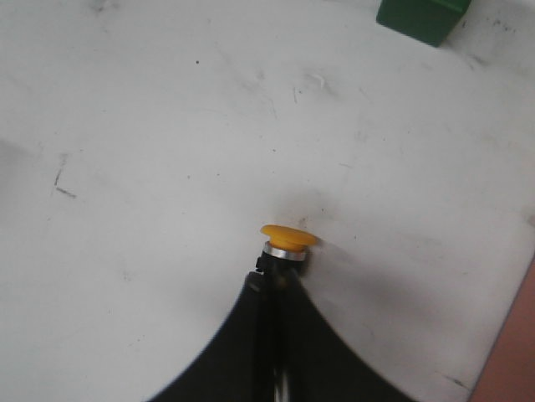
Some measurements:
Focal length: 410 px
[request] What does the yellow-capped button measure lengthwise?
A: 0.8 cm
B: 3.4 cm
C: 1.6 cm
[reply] B: 3.4 cm
